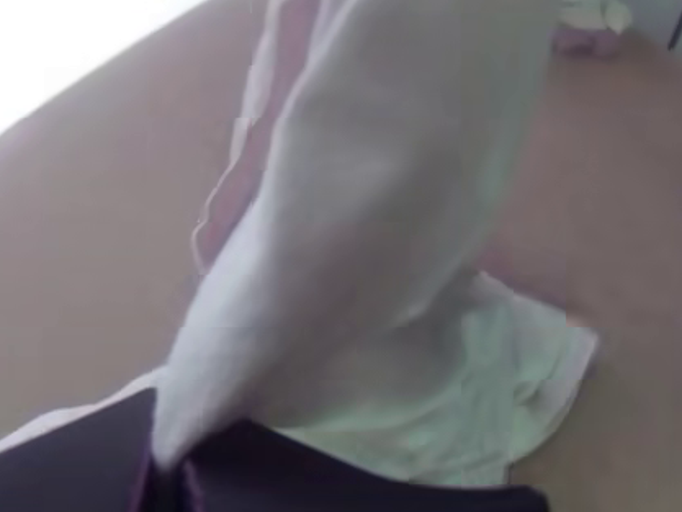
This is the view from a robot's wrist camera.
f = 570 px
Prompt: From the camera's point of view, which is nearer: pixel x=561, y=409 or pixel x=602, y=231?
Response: pixel x=561, y=409

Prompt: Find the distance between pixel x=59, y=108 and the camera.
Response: 45.5 centimeters

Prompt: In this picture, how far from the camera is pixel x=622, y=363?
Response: 38.4 centimeters

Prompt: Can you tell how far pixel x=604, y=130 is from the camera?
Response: 52.2 centimeters

